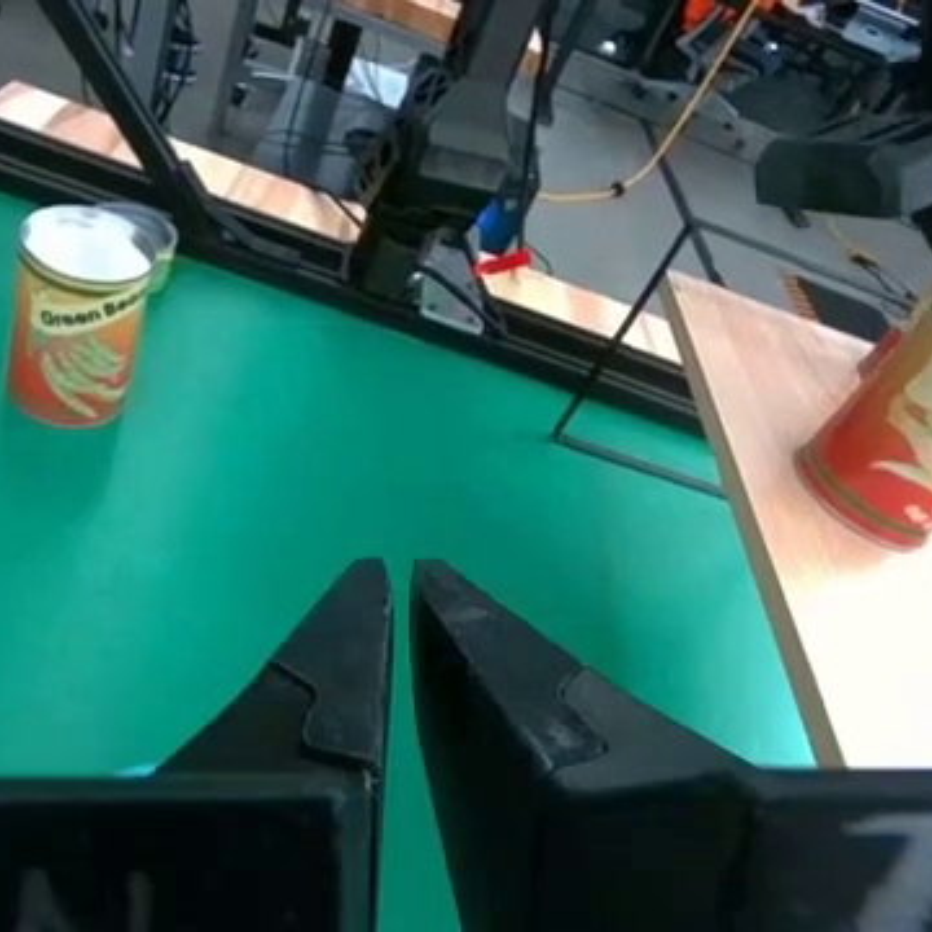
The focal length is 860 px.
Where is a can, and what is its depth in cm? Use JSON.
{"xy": [86, 267], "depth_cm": 40.5}
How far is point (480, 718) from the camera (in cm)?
7.4
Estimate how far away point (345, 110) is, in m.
2.65
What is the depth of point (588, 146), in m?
3.58
